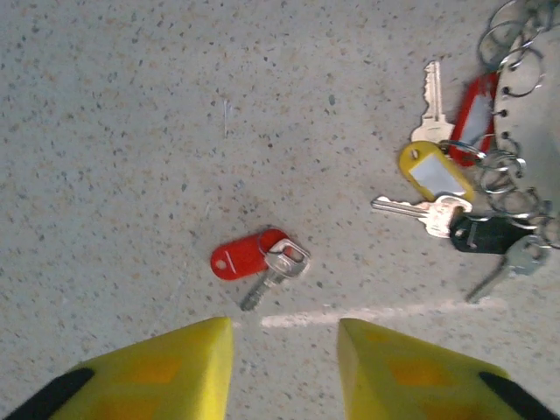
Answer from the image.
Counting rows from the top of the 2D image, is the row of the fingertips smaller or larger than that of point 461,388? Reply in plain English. The row number is smaller for the fingertips.
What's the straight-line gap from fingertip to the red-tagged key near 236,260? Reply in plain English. roughly 107 millimeters
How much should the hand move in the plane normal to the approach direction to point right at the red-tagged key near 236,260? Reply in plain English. To center the red-tagged key near 236,260 on the tool axis, the gripper moves 28 millimeters left and 43 millimeters down.
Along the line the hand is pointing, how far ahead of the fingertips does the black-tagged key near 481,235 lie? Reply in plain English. Still 98 millimeters.
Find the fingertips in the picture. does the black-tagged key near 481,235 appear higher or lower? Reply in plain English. The black-tagged key near 481,235 is higher in the picture.
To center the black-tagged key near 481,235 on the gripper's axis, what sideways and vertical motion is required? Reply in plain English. The gripper should go 111 millimeters right and 27 millimeters down.
